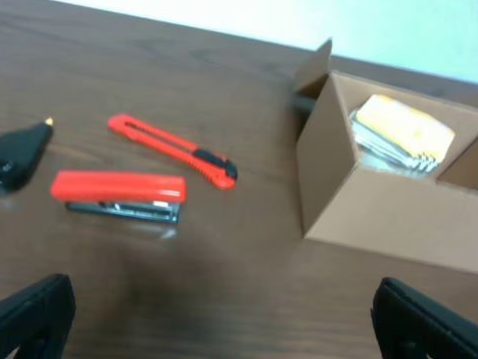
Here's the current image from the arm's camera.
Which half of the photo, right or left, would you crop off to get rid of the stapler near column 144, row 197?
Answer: Left.
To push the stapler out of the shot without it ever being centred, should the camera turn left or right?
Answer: Right.
